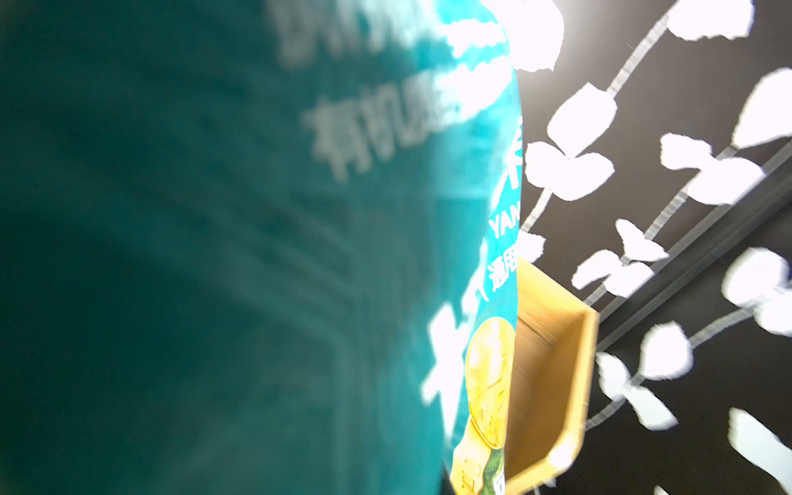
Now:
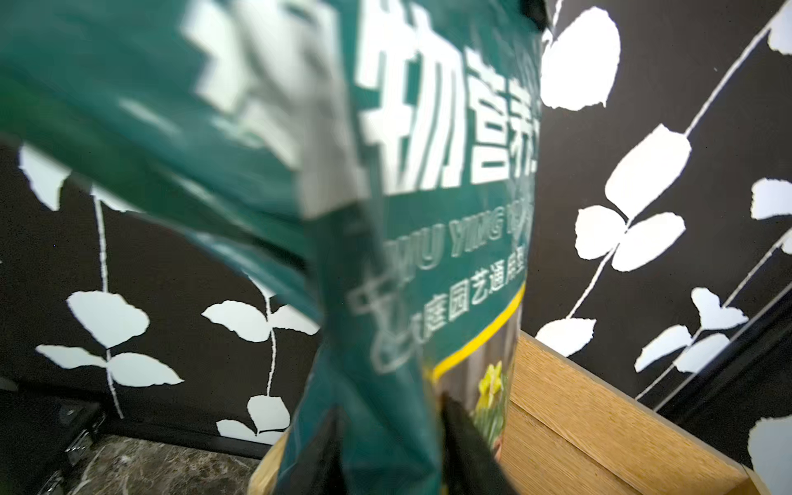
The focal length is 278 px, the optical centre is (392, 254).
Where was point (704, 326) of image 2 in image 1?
[628, 254]
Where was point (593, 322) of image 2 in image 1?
[543, 240]
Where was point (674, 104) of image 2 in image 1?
[599, 70]
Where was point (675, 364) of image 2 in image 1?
[604, 284]
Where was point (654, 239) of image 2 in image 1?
[588, 177]
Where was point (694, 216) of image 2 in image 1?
[622, 161]
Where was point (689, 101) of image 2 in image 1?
[610, 69]
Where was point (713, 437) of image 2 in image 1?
[625, 343]
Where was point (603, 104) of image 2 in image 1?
[551, 69]
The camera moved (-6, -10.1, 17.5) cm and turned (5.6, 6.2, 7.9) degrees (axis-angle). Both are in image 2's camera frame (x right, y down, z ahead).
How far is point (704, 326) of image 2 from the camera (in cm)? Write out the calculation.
In image 1: (628, 254)
Lens distortion: small
With the camera's turn undone = (628, 254) rotated by (-5.6, -6.2, -7.9) degrees = (580, 252)
Disparity in x = 580 − 704 = -124 px
Pixels from centre = 580 − 392 = 188 px
Depth = (focal length × move right − pixels from centre × move ahead) ÷ disparity = (278 × (-6) − 188 × 17.5) ÷ (-124) = (-1668 − 3290) ÷ (-124) = -4958 ÷ (-124) = 40.0 cm
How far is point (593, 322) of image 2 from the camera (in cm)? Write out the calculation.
In image 1: (543, 240)
Lens distortion: small
With the camera's turn undone = (543, 240) rotated by (-5.6, -6.2, -7.9) degrees = (504, 250)
Disparity in x = 504 − 593 = -89 px
Pixels from centre = 504 − 392 = 112 px
Depth = (focal length × move right − pixels from centre × move ahead) ÷ disparity = (278 × (-6) − 112 × 17.5) ÷ (-89) = (-1668 − 1960) ÷ (-89) = -3628 ÷ (-89) = 40.8 cm
